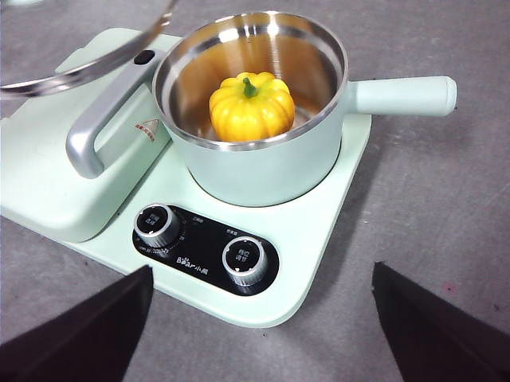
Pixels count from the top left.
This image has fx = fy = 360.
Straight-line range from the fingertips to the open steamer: 15.6 cm.
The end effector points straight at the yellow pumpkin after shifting 0.8 cm to the left and 2.8 cm up.
